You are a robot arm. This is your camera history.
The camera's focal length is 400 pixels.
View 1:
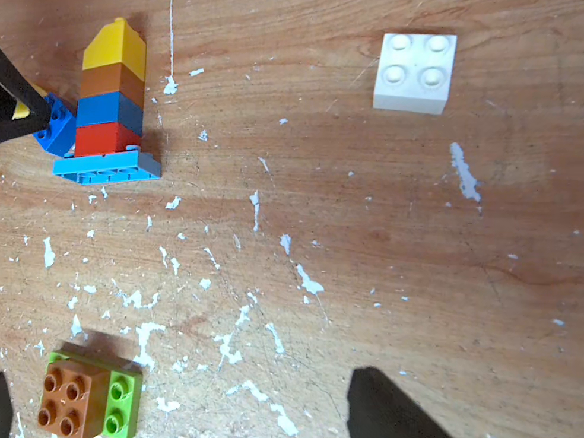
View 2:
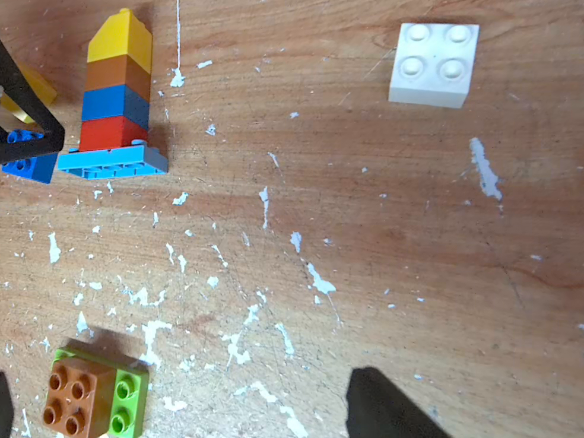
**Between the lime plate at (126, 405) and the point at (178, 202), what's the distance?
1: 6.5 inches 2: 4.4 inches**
2: 4.4 inches

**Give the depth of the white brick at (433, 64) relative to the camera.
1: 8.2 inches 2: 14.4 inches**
1: 8.2 inches

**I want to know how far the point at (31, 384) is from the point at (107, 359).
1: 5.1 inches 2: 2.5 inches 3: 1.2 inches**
2: 2.5 inches

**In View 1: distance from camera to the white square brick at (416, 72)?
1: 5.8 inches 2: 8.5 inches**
2: 8.5 inches

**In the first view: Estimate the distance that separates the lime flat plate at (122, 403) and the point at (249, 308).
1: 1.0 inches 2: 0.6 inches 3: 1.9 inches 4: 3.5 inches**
4: 3.5 inches

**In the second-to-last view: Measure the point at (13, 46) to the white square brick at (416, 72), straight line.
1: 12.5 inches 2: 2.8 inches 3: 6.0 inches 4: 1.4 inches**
1: 12.5 inches

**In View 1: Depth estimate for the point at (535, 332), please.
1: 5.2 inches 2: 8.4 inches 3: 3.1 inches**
2: 8.4 inches

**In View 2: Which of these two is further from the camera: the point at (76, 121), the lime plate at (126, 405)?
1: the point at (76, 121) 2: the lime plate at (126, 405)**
1: the point at (76, 121)

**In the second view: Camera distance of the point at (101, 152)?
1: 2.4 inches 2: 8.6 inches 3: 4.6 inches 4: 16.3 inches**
2: 8.6 inches

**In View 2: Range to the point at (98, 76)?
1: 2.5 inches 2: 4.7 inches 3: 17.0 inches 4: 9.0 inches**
4: 9.0 inches

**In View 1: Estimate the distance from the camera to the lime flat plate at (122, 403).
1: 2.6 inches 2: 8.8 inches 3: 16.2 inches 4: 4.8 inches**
2: 8.8 inches

